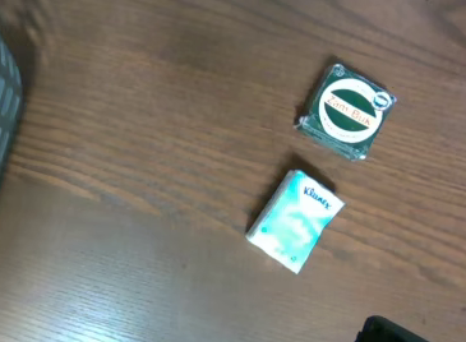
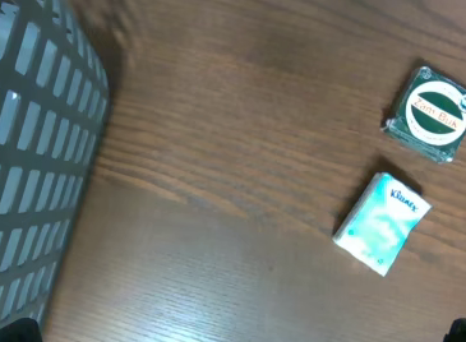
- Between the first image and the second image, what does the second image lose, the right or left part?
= right
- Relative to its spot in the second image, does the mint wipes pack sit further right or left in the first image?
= left
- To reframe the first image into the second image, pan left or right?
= left
